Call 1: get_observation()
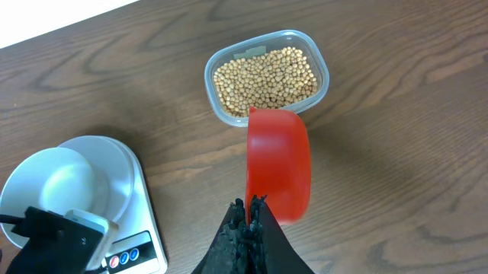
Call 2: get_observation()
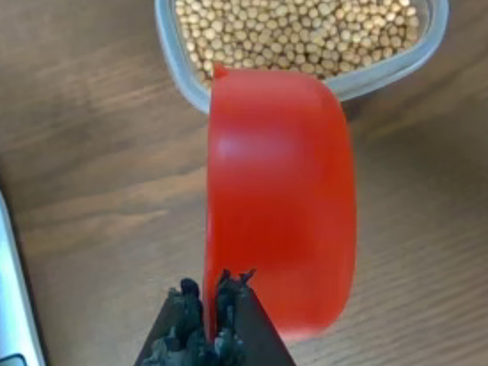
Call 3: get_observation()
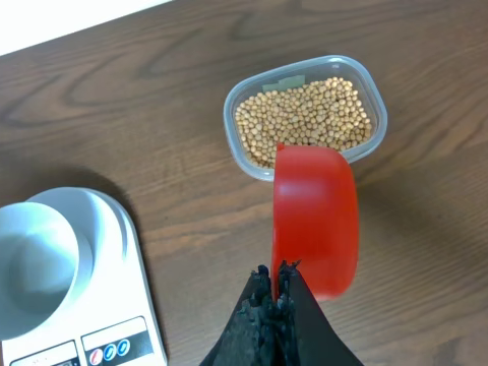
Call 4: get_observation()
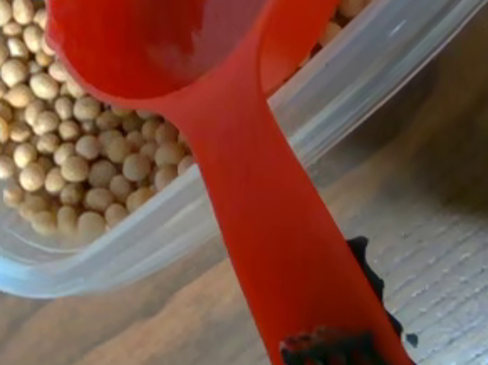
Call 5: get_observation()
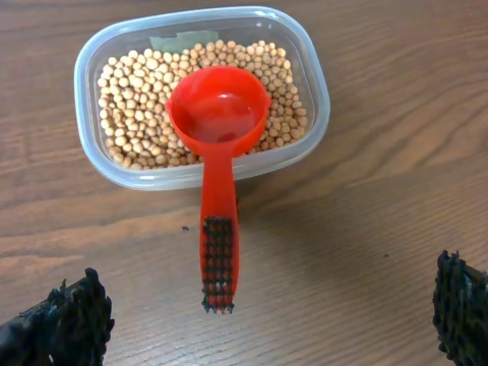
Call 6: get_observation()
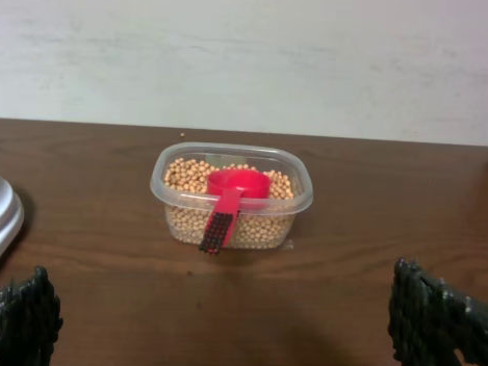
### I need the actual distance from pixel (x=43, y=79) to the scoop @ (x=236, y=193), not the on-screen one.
0.442 m

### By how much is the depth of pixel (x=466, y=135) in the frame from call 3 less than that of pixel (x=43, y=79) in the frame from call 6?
0.160 m

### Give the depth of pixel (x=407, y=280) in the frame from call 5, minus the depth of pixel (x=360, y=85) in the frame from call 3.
-0.085 m

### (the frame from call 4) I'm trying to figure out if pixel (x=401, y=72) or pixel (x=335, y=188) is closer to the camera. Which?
pixel (x=401, y=72)

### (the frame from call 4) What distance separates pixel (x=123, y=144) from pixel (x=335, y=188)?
0.065 m

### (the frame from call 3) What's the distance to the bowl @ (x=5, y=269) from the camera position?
0.349 m

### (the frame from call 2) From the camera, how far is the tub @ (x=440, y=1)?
0.320 m

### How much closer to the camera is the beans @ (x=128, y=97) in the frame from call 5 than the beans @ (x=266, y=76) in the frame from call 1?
0.122 m

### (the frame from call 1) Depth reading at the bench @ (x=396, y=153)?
0.366 m

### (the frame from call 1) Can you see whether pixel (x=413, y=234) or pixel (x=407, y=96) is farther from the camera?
pixel (x=407, y=96)

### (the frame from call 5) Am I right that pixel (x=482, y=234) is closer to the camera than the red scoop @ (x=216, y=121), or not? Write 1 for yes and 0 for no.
0

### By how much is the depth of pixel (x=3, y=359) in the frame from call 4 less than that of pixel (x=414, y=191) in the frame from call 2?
0.155 m

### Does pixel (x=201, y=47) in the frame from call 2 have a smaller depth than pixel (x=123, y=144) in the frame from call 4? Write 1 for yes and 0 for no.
0

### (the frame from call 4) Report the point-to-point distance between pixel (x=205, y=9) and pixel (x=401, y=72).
0.054 m

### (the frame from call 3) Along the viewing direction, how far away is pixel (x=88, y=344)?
0.342 m

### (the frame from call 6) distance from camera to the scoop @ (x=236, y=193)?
0.302 m

